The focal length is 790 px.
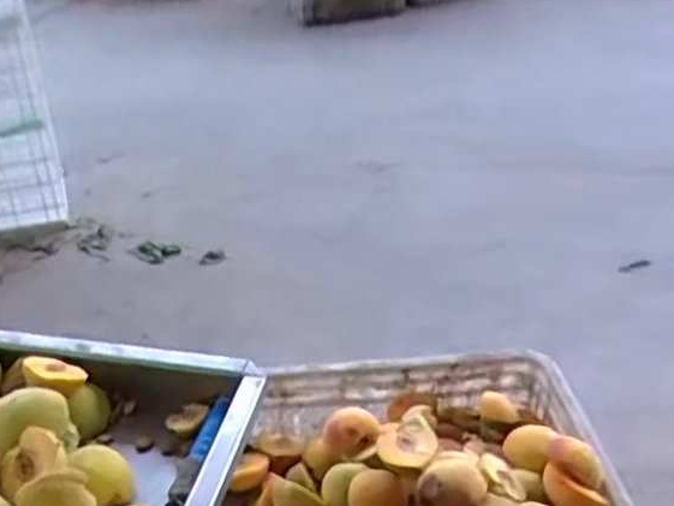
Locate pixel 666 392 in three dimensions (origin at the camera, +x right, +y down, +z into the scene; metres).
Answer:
(0.502, 0.214, 1.228)

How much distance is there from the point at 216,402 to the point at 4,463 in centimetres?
18.2

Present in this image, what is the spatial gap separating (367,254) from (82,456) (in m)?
1.029

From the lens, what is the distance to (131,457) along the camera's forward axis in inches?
26.26

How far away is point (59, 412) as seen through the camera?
61.7cm

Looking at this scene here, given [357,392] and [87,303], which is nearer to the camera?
[357,392]

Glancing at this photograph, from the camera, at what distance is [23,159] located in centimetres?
155.2

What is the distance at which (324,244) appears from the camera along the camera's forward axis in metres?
1.595

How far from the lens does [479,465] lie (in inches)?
30.27

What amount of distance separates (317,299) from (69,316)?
0.499 metres

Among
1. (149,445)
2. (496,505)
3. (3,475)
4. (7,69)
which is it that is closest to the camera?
(3,475)

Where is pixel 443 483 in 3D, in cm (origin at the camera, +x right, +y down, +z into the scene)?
(10.0, 21.7, 73.7)

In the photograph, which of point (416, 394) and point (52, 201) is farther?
point (52, 201)

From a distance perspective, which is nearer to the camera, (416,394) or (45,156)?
(416,394)

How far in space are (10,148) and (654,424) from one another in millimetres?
1255

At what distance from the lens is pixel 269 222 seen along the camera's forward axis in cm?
159.6

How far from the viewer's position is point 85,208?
1746 mm

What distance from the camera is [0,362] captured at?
70.8cm

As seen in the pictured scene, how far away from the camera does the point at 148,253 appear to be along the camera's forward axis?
1.522m

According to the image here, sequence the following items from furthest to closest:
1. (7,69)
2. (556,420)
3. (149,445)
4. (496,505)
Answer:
(7,69)
(556,420)
(496,505)
(149,445)

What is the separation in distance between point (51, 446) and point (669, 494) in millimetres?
824

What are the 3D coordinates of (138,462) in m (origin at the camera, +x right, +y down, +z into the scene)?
(-0.172, 0.181, 0.665)

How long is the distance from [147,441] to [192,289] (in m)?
0.883
